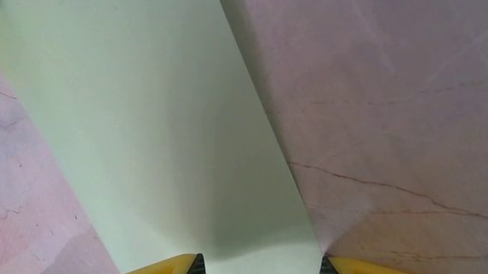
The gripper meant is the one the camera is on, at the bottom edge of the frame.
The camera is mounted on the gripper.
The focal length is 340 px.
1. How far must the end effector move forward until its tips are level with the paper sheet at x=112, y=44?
It's 23 millimeters.
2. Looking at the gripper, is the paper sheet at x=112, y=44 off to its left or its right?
The answer is left.
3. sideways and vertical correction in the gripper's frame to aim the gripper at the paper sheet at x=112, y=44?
It's 40 millimeters to the left and 57 millimeters up in the gripper's frame.
